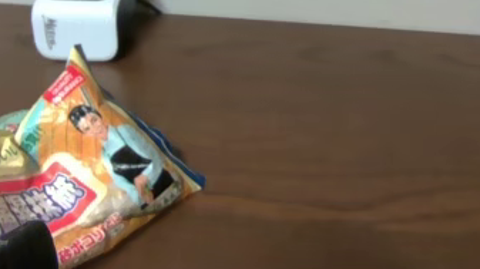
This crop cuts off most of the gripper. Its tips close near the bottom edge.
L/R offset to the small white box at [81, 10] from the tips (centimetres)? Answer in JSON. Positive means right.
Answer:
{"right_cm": -20.4}
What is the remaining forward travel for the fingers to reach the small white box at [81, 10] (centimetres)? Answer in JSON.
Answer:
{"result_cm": 38.2}
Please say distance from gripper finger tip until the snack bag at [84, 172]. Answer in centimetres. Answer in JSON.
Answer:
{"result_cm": 22.1}
